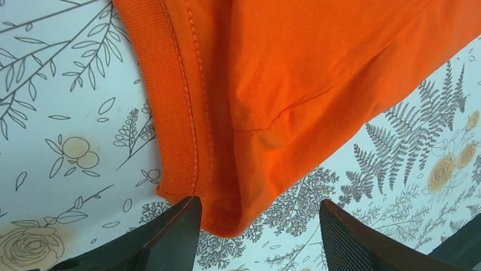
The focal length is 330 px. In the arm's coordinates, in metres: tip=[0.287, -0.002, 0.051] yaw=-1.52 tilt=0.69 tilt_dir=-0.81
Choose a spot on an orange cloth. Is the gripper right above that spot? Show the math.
Orange cloth: pixel (268, 59)
Where the gripper would land: (243, 192)
Error right in the image ≈ 0.017 m
Error up in the image ≈ 0.059 m
Image right, in the arm's axes = (cos(yaw), sin(yaw)) = (cos(-1.52), sin(-1.52)) = (0.051, -0.999)
Image up, in the arm's axes = (-sin(yaw), cos(yaw)) = (0.999, 0.051)
Move = error right × image right + error up × image up = 0.017 × (0.051, -0.999) + 0.059 × (0.999, 0.051) = (0.060, -0.014) m
Goal = tip + move = (0.287, -0.002) + (0.060, -0.014) = (0.347, -0.016) m
Length of the move = √(0.060² + (-0.014)²) = 0.062 m
Lined up (within 0.02 m)? 0.062 ≥ 0.02, so no
